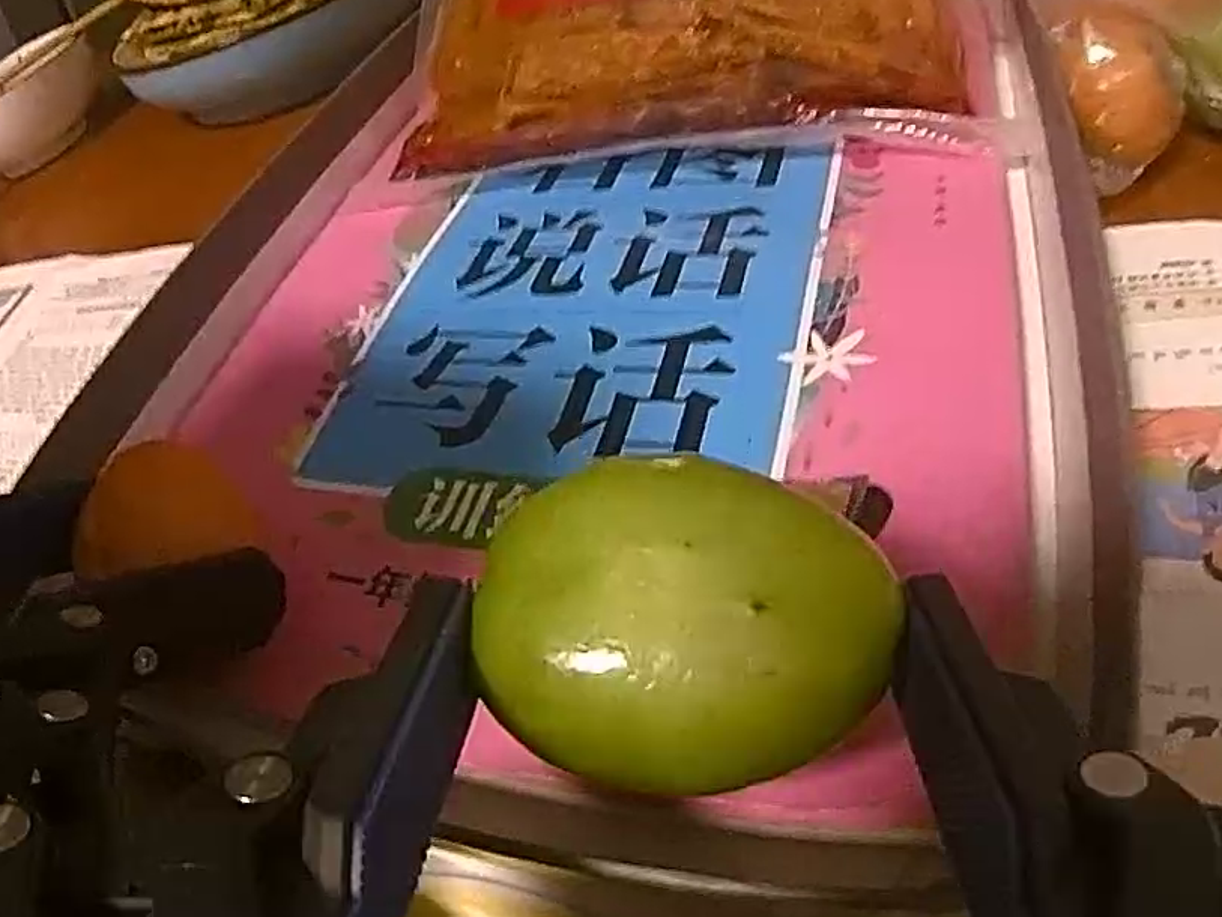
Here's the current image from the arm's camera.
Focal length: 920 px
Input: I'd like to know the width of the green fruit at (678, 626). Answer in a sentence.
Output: I'd estimate 5.0 cm.
